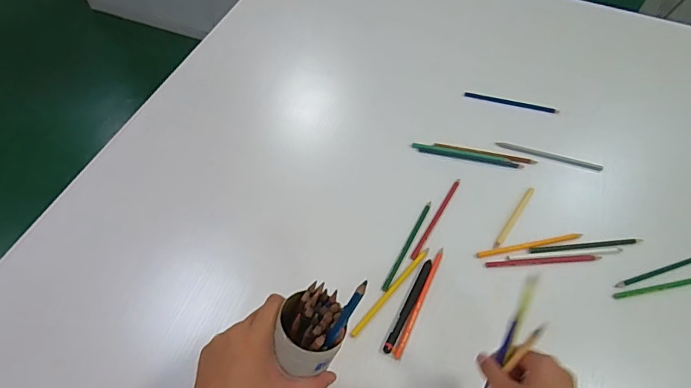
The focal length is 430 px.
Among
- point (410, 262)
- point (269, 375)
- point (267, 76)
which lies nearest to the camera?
point (269, 375)

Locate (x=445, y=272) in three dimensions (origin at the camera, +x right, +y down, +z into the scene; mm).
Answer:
(137, 107, 591)

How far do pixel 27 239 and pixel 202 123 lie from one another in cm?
30.8

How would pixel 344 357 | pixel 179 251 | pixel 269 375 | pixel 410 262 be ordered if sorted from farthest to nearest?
1. pixel 179 251
2. pixel 410 262
3. pixel 344 357
4. pixel 269 375

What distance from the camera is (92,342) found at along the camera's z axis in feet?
2.03

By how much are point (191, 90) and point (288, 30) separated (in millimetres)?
251

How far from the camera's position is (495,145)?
29.08 inches

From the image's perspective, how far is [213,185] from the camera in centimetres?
73.2

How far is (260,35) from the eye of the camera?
33.86 inches

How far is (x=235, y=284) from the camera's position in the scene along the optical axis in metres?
0.72

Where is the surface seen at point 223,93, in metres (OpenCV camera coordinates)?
(-0.222, -0.183, 0.785)

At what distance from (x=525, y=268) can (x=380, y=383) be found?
0.854 feet

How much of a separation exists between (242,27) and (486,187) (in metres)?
0.57

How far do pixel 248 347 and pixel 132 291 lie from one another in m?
0.38

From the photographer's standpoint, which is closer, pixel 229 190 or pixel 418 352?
pixel 418 352

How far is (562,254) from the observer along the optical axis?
0.62 metres

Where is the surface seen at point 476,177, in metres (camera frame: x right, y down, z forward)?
(0.204, -0.026, 0.677)

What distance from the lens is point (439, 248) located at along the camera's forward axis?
61.0 cm

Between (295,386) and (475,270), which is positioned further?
(475,270)

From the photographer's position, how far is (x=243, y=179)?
751 mm

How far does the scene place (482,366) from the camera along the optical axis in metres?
0.42

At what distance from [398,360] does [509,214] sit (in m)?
0.28

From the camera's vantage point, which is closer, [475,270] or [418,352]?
[418,352]
